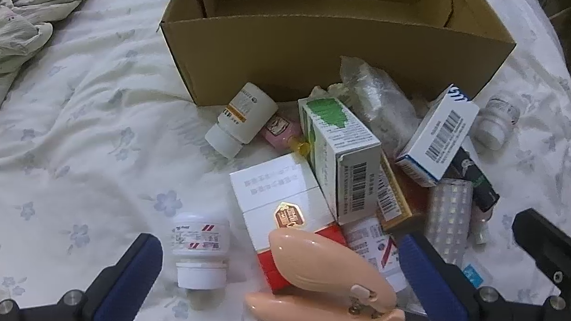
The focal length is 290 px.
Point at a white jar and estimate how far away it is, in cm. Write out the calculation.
Pixel: (252, 108)
Opposite edges: (216, 150), (264, 93)
Apparent span = √((264 - 216)² + (150 - 93)²) = 75 px
Actual span ≈ 5.7 cm
Distance = focal length × actual span / apparent span = 290 × 5.7 / 75 = 22.0 cm
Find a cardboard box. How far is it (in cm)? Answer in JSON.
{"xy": [344, 156], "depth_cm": 14.6}
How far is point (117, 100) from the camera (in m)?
0.254
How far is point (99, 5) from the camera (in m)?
0.349
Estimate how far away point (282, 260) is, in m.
0.147
